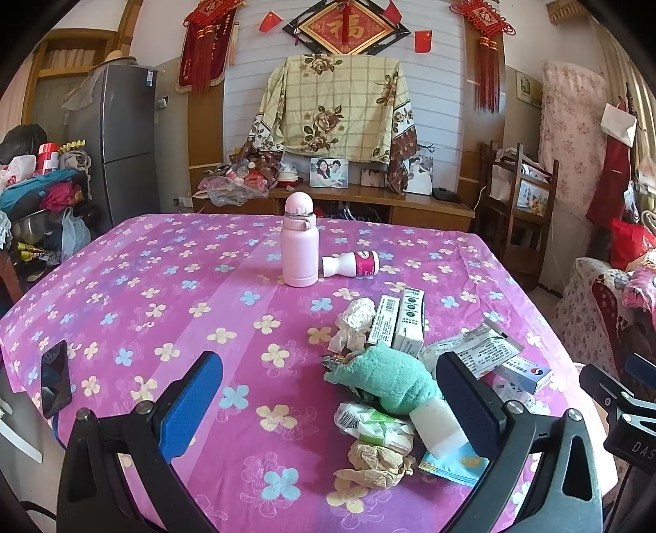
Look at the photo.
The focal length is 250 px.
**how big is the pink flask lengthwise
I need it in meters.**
0.171 m

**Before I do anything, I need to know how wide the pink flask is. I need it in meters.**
0.066 m

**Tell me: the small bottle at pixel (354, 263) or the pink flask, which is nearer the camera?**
the pink flask

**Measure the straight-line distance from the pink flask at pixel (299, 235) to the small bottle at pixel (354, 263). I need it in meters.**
0.124 m

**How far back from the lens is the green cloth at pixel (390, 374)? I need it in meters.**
0.220 m

